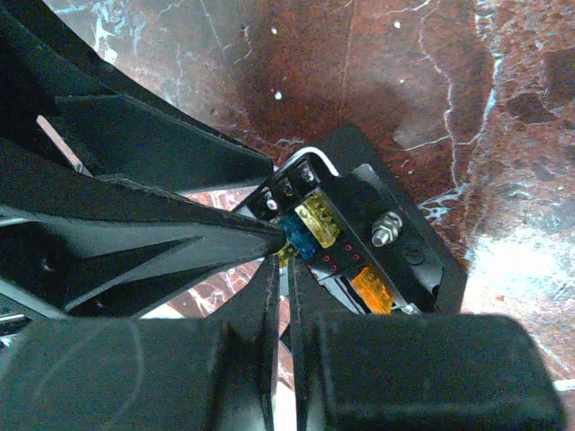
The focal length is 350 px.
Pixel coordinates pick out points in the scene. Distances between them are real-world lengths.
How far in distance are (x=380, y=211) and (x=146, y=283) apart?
3.65 inches

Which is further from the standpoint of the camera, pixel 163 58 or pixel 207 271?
pixel 163 58

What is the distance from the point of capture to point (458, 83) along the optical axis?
0.368 ft

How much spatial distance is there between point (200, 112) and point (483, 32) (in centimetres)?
12.4

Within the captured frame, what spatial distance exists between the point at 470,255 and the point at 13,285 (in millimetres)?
151

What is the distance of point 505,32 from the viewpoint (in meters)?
0.100

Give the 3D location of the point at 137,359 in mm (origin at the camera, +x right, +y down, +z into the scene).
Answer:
(-14, 13, 31)

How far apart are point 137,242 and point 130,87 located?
0.057 m

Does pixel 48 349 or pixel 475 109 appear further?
pixel 475 109

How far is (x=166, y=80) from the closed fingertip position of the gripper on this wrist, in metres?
0.107

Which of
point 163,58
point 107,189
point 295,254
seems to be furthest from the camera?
point 163,58

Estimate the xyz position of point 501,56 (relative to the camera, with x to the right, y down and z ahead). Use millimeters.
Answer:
(63, -48, 103)

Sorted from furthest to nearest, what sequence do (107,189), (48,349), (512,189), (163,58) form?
(163,58), (512,189), (107,189), (48,349)

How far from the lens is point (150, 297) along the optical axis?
13.3 cm

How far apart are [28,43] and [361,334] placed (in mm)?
123

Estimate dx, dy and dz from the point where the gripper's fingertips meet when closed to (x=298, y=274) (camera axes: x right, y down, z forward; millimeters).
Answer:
(9, 0, -34)

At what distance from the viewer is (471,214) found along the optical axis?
5.12 inches

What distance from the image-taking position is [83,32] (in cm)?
18.9

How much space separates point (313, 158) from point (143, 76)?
11.2 centimetres

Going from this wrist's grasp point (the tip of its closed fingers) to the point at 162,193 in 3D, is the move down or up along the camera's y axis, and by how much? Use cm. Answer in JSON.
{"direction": "up", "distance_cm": 2.6}

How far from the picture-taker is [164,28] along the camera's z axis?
16.0cm

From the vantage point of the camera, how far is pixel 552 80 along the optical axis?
0.100 m

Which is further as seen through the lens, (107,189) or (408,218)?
(408,218)

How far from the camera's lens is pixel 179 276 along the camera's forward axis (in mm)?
134

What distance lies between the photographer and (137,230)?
100mm

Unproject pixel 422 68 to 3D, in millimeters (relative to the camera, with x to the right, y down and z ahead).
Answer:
(44, -49, 115)

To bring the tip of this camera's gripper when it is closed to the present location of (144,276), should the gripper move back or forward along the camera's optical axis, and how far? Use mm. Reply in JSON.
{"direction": "back", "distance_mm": 27}
